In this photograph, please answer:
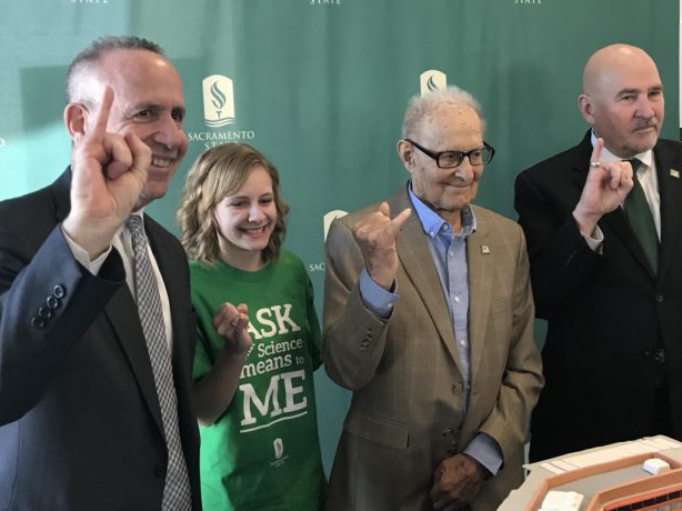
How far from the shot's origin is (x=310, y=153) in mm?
2974

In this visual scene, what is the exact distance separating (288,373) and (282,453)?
0.20m

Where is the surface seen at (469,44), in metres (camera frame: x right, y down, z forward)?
(0.47, -0.77, 3.02)

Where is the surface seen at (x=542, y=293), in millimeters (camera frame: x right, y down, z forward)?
(576, 109, 2347)

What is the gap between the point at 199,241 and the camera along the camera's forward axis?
2.14 meters

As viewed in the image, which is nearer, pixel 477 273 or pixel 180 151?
pixel 180 151

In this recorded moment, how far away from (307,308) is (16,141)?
1.24 metres

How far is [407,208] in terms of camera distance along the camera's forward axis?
2219 mm

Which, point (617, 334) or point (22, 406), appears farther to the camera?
point (617, 334)

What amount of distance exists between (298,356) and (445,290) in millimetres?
426

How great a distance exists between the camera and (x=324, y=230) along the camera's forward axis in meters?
3.04

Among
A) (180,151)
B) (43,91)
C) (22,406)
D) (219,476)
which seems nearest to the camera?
(22,406)

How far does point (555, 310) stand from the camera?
242 cm

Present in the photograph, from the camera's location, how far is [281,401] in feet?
7.07

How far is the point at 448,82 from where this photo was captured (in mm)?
3029

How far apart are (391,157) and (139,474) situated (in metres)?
1.82

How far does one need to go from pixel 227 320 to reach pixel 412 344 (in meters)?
0.50

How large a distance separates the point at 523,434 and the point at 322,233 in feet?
3.84

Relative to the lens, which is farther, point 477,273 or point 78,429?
point 477,273

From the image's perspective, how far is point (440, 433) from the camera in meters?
2.11

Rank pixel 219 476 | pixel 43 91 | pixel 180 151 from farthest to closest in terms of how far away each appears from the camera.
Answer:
pixel 43 91
pixel 219 476
pixel 180 151

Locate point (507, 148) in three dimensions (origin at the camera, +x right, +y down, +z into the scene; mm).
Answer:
(625, -403, 3088)

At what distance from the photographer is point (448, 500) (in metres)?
2.10
